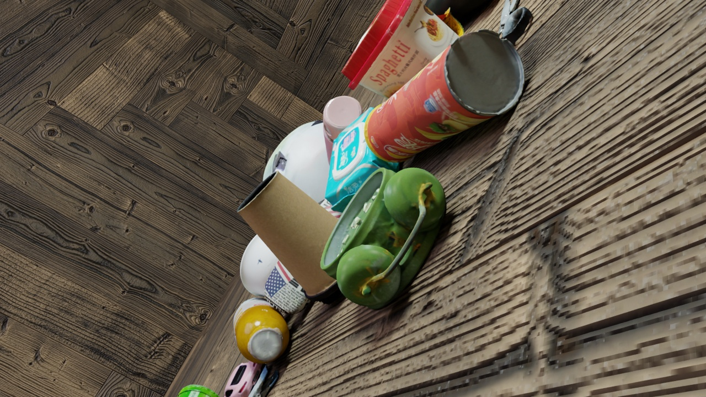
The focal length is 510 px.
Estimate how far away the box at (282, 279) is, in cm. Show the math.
Edges: (340, 212), (273, 304)
Physical size across the view ≈ 14.8 cm
Size in the image = √((340 - 273)² + (304 - 212)²) = 114 px
Depth = focal length · physical size / size in the image = 510 · 14.8 / 114 = 66.2 cm
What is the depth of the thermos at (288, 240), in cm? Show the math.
Edges: (255, 188), (336, 283)
Physical size across the view ≈ 13.3 cm
Size in the image = √((336 - 255)² + (283 - 188)²) = 125 px
Depth = focal length · physical size / size in the image = 510 · 13.3 / 125 = 54.3 cm
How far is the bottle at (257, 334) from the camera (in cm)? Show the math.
Edges: (261, 298), (261, 363)
Physical size across the view ≈ 8.5 cm
Size in the image = 363 - 298 = 65 px
Depth = focal length · physical size / size in the image = 510 · 8.5 / 65 = 66.7 cm
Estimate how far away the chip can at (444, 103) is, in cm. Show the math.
Edges: (364, 133), (521, 59)
Physical size across the view ≈ 16.7 cm
Size in the image = √((521 - 364)² + (133 - 59)²) = 174 px
Depth = focal length · physical size / size in the image = 510 · 16.7 / 174 = 48.9 cm
